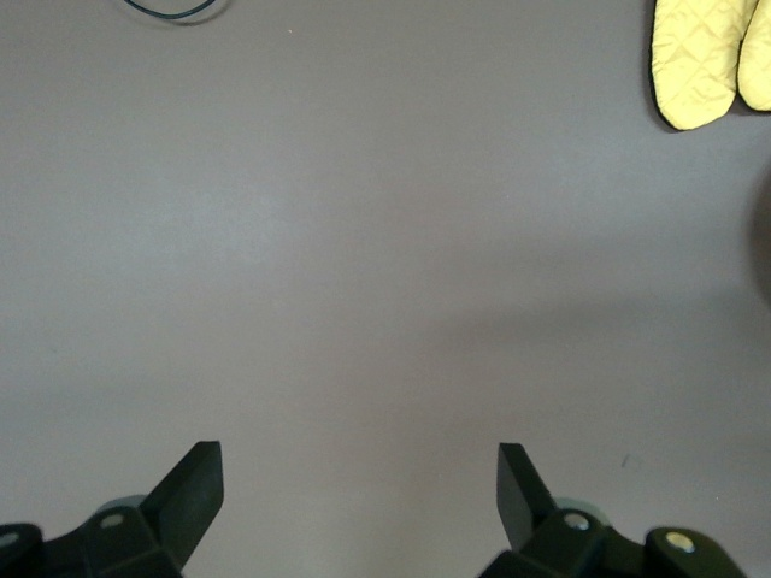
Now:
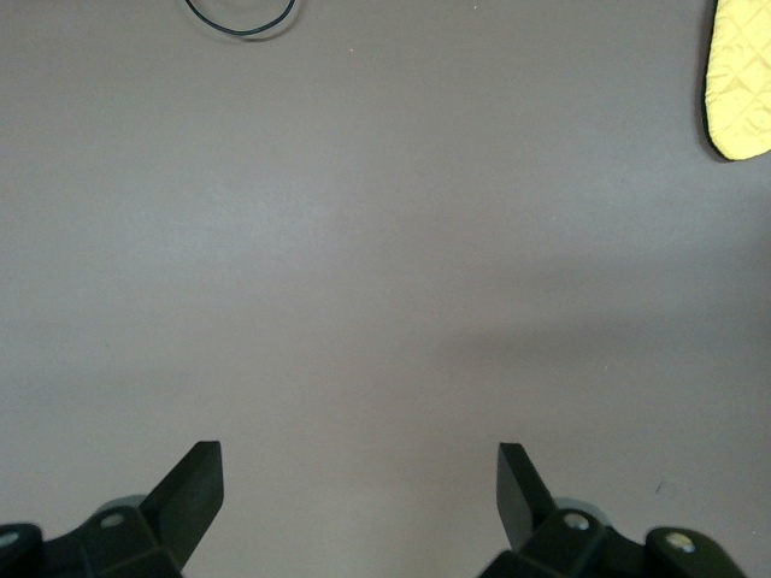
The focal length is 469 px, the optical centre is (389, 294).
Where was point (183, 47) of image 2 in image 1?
[112, 34]
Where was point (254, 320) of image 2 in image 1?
[207, 317]
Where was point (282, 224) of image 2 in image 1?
[229, 216]
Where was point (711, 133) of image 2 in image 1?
[659, 103]
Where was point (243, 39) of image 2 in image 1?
[175, 23]
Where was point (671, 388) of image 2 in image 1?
[632, 362]
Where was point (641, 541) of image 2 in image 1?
on the gripper
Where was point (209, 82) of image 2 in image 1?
[142, 70]
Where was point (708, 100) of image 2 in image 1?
[655, 70]
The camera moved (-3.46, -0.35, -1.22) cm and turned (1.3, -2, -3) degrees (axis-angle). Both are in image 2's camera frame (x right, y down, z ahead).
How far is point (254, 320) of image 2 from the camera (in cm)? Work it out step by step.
In image 1: (207, 317)
Lens distortion: small
Without the rotation = (207, 317) rotated by (-1.3, 2, 3) degrees = (224, 318)
Disparity in x = 224 - 254 = -30 px
Pixels from centre = 224 - 389 = -165 px
Depth = (focal length × move right - pixels from centre × move ahead) / disparity = (469 × (-3.46) - (-165) × (-1.22)) / (-30) = (-1622.74 - 201.3) / (-30) = -1824.04 / (-30) = 60.8 cm
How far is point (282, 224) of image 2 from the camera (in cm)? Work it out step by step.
In image 1: (229, 216)
Lens distortion: small
Without the rotation = (229, 216) rotated by (-1.3, 2, 3) degrees = (252, 220)
Disparity in x = 252 - 282 = -30 px
Pixels from centre = 252 - 389 = -137 px
Depth = (focal length × move right - pixels from centre × move ahead) / disparity = (469 × (-3.46) - (-137) × (-1.22)) / (-30) = (-1622.74 - 167.14) / (-30) = -1789.88 / (-30) = 59.7 cm
